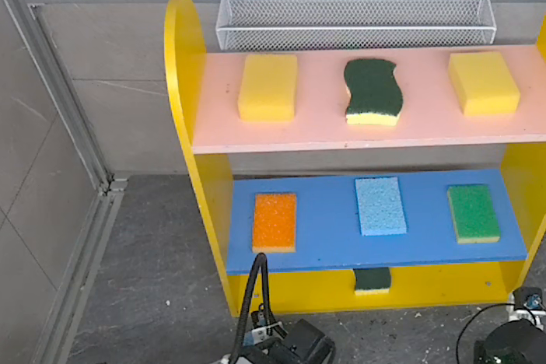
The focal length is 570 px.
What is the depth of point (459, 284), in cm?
103.5
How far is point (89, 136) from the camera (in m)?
1.163
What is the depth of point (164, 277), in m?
1.065
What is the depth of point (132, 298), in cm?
103.6
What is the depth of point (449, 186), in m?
0.992
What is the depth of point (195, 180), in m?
0.740
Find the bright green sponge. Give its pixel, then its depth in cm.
(474, 218), 94.4 cm
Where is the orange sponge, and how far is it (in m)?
(274, 215), 0.947 m
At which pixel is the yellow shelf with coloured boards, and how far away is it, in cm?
(381, 179), 100.8 cm
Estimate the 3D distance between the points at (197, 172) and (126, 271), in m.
0.448
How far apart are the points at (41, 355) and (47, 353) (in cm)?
0.9
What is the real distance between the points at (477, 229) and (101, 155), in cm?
80.9
